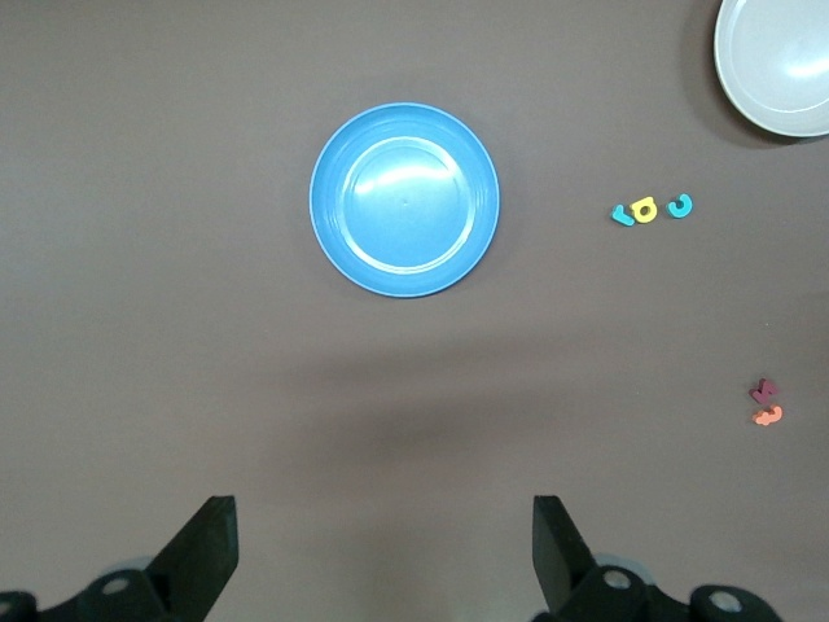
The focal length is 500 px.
By my estimate, the blue plate is 53.6 cm from the camera.
The blue plate has a width of 19.8 cm.
